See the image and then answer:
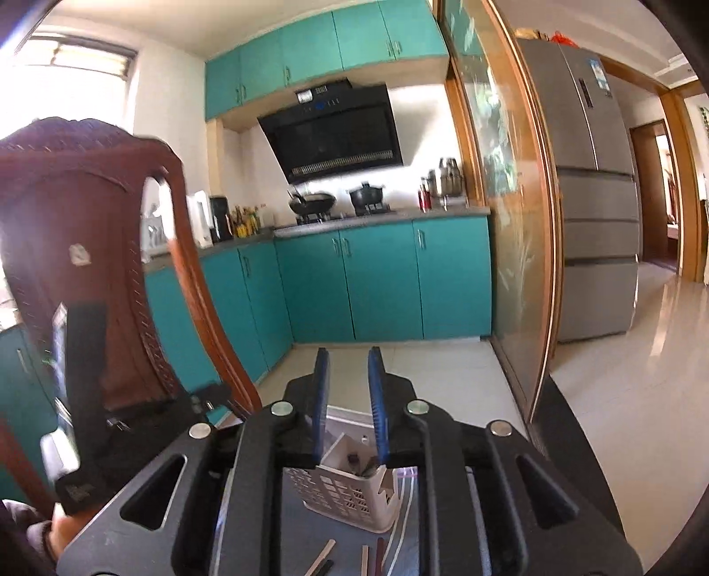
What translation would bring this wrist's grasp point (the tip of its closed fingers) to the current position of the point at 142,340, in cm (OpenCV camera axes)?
(-26.6, 3.0, 14.1)

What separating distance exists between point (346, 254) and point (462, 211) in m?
0.72

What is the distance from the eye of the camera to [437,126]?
68.00 inches

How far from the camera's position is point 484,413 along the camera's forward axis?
972 mm

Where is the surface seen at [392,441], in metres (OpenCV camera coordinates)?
(0.012, 0.044, 0.069)

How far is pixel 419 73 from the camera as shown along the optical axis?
4.794 ft

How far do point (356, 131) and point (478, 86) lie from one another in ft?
2.92

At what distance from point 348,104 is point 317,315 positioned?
4.623 feet

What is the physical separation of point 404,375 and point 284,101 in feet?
6.67

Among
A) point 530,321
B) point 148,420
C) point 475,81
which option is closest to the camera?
point 148,420

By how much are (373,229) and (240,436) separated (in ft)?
4.99

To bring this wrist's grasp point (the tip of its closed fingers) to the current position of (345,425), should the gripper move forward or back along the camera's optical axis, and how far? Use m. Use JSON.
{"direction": "forward", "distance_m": 0.170}

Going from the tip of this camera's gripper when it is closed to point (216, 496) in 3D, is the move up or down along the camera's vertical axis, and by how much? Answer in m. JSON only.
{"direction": "down", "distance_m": 0.020}

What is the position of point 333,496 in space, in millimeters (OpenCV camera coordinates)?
(-20, 246, 255)

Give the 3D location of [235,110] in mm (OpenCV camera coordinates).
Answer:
(-854, -1318, 1591)

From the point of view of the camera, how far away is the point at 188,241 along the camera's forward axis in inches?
14.74

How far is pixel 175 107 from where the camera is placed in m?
1.28

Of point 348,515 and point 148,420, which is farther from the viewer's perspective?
point 348,515

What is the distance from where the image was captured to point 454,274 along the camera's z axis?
148.4 centimetres

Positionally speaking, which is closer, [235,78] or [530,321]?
[530,321]

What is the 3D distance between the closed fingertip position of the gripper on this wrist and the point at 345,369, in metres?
1.44

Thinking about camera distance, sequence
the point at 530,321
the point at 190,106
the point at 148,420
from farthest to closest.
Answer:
1. the point at 190,106
2. the point at 530,321
3. the point at 148,420

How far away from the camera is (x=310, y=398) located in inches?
3.37

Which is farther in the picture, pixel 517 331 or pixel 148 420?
pixel 517 331

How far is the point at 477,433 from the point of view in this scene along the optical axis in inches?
2.62

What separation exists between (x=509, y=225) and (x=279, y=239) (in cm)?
131.6

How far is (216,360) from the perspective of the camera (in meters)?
0.40
